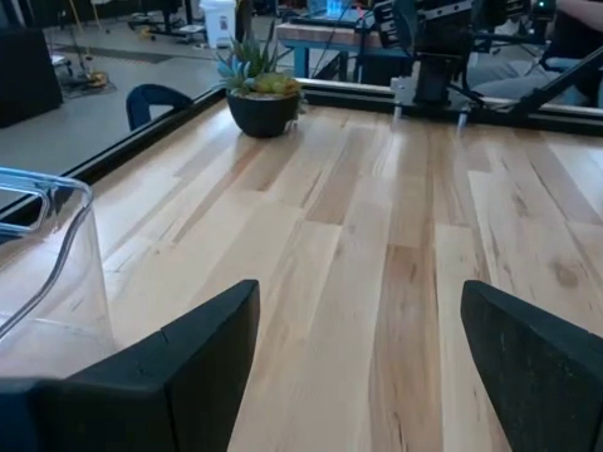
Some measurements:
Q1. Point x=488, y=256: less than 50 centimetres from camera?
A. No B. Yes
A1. B.

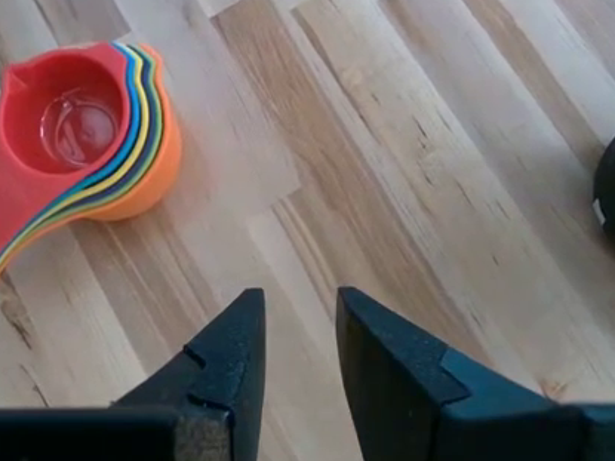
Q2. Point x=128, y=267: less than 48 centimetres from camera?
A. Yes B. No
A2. A.

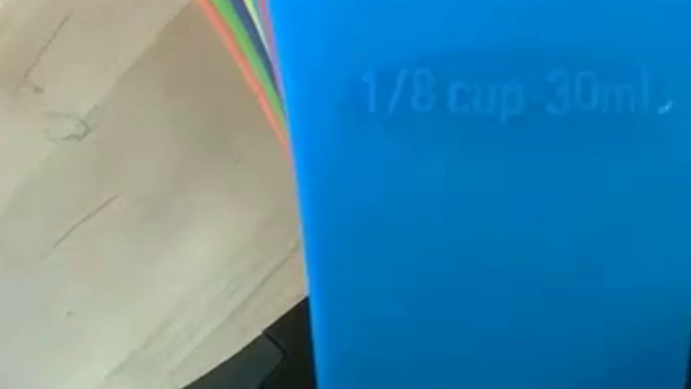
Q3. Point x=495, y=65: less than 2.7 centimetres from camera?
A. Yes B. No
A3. B.

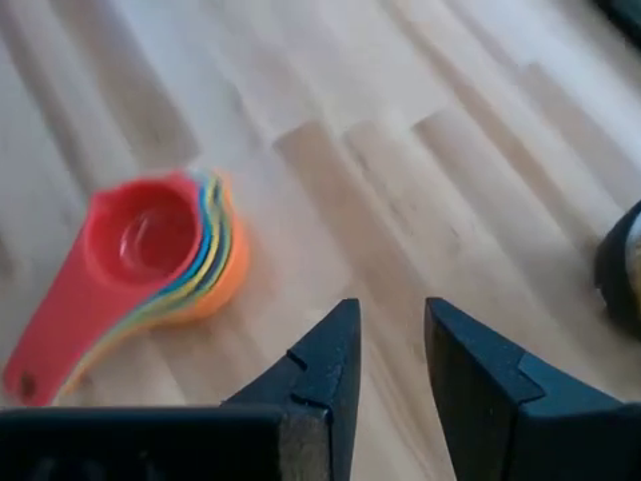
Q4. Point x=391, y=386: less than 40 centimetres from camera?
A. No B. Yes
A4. B.

